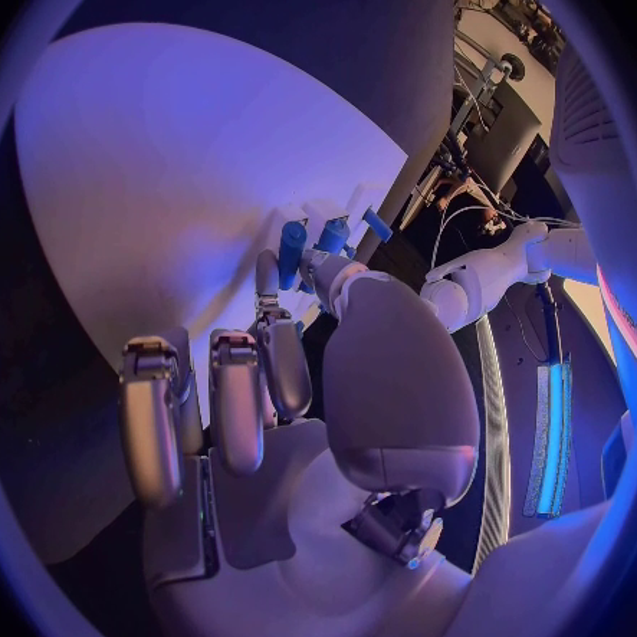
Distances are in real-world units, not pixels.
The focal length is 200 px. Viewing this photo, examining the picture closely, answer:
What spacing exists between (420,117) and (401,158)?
0.063 metres

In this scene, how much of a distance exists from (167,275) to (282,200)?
0.074 meters

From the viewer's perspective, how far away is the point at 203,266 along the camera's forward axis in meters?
0.089

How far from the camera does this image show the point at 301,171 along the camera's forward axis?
0.105m

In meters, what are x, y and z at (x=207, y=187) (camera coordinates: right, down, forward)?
(-0.045, -0.043, 0.064)

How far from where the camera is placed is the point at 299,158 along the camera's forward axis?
9.7 centimetres

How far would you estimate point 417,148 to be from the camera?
0.963ft

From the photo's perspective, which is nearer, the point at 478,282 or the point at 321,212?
the point at 321,212

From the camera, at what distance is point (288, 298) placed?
22.9 cm

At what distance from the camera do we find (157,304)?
0.245ft

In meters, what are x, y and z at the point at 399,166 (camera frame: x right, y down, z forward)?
(0.132, -0.193, 0.258)

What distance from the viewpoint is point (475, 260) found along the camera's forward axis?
321mm

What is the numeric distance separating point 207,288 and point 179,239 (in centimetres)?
3.8

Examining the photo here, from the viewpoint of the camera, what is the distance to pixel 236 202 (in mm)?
82

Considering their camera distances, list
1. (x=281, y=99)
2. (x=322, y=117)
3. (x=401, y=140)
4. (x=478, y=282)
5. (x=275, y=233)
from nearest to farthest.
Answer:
1. (x=281, y=99)
2. (x=322, y=117)
3. (x=275, y=233)
4. (x=401, y=140)
5. (x=478, y=282)

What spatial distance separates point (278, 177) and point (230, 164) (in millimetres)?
33

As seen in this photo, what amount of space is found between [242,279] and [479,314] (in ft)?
1.410

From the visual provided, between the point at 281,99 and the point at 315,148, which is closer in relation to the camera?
the point at 281,99

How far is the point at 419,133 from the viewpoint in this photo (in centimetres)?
24.5

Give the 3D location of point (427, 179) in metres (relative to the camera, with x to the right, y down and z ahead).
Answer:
(0.920, -0.912, 1.300)

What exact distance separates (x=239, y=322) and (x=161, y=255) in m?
0.105

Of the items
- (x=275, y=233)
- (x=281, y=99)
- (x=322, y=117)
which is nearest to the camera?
(x=281, y=99)

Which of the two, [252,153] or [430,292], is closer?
[252,153]
